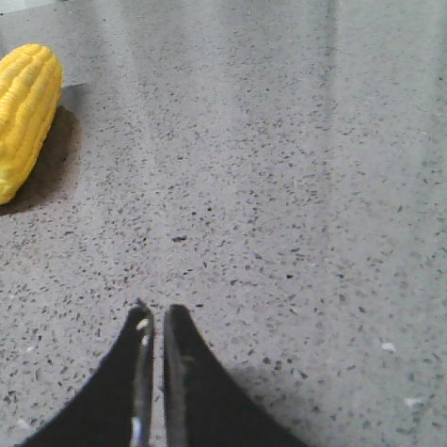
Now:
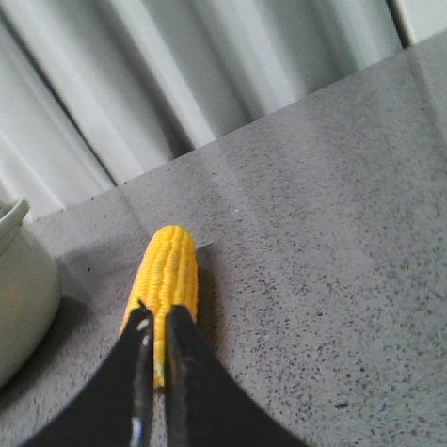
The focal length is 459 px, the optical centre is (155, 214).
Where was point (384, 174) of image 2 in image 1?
[280, 44]
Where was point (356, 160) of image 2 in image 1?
[256, 29]
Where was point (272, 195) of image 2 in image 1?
[162, 48]
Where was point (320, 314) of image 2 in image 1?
[180, 158]
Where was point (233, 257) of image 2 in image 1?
[104, 98]
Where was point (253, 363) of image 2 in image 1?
[96, 196]
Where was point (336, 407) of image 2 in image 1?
[172, 240]
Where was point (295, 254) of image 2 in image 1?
[170, 103]
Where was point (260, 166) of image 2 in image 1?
[157, 20]
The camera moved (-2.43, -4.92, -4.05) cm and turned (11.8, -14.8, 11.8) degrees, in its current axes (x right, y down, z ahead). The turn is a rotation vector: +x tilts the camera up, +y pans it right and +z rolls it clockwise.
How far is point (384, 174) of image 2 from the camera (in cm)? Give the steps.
Same point in image 1: (280, 44)
Lens distortion: small
Without the rotation = (280, 44) rotated by (-11.8, 14.8, -11.8) degrees = (376, 99)
Shift in y = 99 - 174 = -75 px
Pixels from centre = 99 - 214 = -115 px
Depth = (focal length * move down - pixels from centre * move ahead) / shift = (459 * (-4.92) - (-115) * (-4.05)) / (-75) = (-2258.28 - 465.75) / (-75) = -2724.03 / (-75) = 36.3 cm
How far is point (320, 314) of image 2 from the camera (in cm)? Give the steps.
Same point in image 1: (180, 158)
Lens distortion: small
Without the rotation = (180, 158) rotated by (-11.8, 14.8, -11.8) degrees = (300, 236)
Shift in y = 236 - 314 = -78 px
Pixels from centre = 236 - 214 = 22 px
Depth = (focal length * move down - pixels from centre * move ahead) / shift = (459 * (-4.92) - 22 * (-4.05)) / (-78) = (-2258.28 - (-89.1)) / (-78) = -2169.18 / (-78) = 27.8 cm
